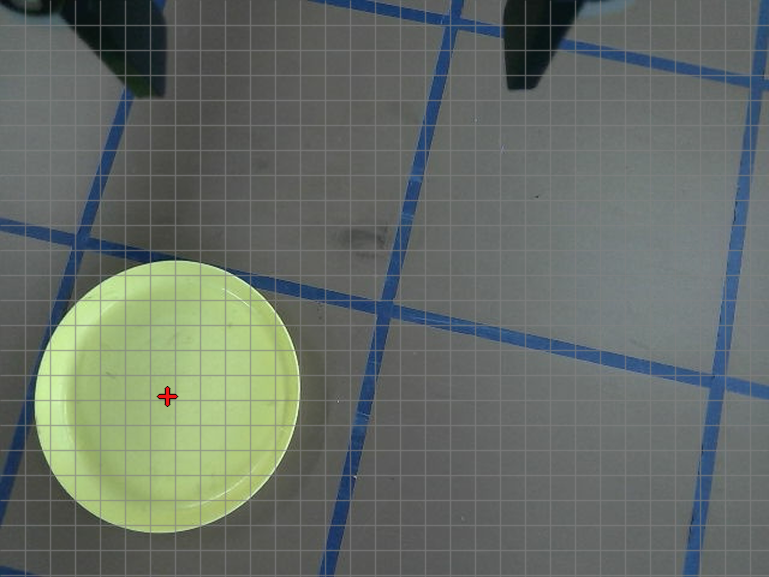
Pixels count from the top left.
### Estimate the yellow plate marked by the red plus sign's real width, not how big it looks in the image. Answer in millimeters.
185 millimeters

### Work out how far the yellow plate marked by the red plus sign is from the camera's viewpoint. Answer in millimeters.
399 millimeters

